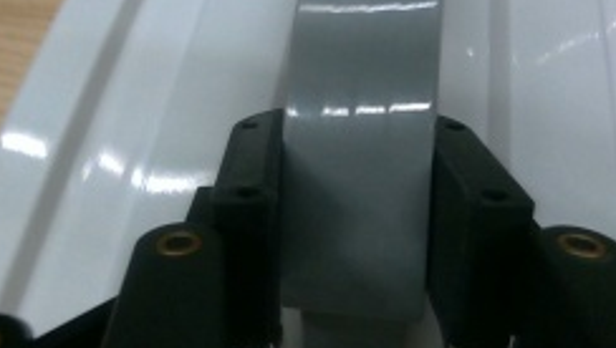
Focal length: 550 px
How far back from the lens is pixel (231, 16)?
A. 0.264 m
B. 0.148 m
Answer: B. 0.148 m
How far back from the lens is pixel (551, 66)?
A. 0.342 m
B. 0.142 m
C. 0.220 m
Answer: B. 0.142 m
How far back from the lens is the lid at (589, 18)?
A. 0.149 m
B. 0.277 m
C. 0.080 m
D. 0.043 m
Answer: A. 0.149 m
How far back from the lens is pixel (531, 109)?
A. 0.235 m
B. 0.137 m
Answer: B. 0.137 m
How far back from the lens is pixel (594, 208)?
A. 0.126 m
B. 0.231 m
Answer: A. 0.126 m
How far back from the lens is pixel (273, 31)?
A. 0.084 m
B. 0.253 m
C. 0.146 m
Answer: C. 0.146 m
